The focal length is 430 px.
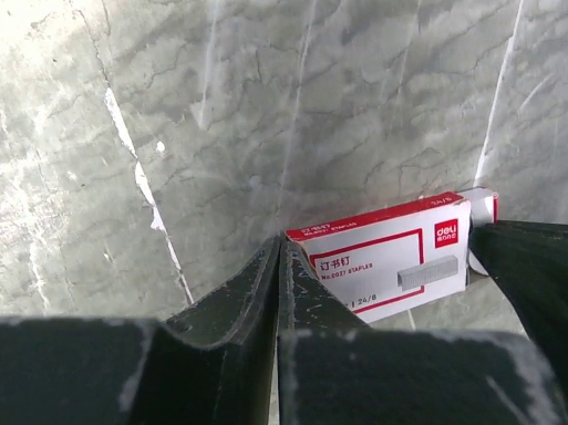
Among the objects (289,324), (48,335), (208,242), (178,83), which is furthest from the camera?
(208,242)

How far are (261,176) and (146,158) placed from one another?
3.6 cm

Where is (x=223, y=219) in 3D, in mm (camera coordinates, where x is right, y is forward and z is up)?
(-20, 145, -2)

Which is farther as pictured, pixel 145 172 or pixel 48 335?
pixel 145 172

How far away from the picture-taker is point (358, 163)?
15.0 centimetres

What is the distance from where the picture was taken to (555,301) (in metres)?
0.137

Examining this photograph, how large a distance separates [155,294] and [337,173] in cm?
7.4

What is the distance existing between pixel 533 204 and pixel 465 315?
0.186 feet

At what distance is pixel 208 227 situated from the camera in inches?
5.68

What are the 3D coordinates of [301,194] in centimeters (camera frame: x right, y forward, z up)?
(0.6, 14.9, 0.6)

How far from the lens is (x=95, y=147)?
0.414 feet

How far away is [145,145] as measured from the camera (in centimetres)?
13.0

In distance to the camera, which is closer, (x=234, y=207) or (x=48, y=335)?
(x=48, y=335)

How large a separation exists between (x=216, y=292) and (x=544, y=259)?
0.342 ft

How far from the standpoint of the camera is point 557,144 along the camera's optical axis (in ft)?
0.564

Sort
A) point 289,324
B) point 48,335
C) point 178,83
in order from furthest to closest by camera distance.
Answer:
point 178,83
point 289,324
point 48,335

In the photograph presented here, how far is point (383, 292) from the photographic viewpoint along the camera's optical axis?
0.161m

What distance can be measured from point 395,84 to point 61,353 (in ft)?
0.441

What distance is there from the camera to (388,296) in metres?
0.162

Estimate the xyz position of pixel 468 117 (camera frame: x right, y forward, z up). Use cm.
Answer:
(6.8, 15.6, 3.5)

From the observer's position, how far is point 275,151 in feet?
0.462

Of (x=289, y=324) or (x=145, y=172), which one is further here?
(x=145, y=172)

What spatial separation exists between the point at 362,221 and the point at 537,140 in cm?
8.2
